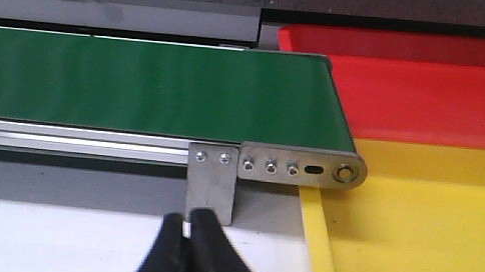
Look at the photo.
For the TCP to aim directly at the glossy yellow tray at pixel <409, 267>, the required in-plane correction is 14cm right and 14cm down.
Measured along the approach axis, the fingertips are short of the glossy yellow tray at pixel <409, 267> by 17cm.
